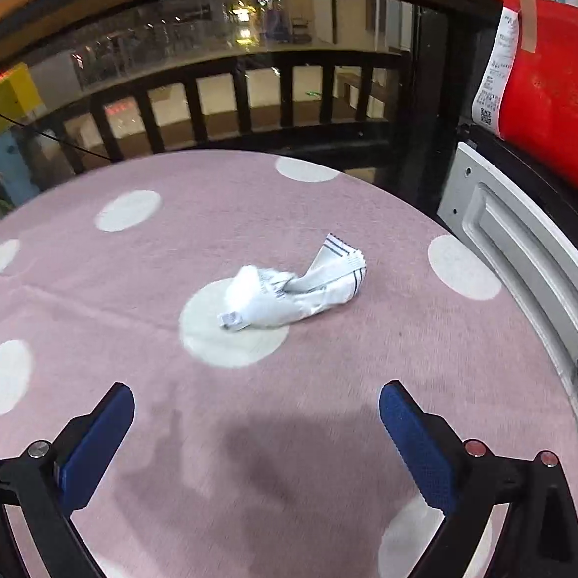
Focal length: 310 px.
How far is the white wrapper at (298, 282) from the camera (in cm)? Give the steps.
Real span ~ 9.3 cm
Endpoints: (223, 311), (364, 258)
Span in the image = sqrt((364 - 223)**2 + (311 - 258)**2) = 151 px
Depth = focal length * real span / span in the image = 310 * 9.3 / 151 = 19.1 cm
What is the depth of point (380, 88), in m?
0.795
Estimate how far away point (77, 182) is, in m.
0.358
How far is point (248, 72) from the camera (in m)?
0.710
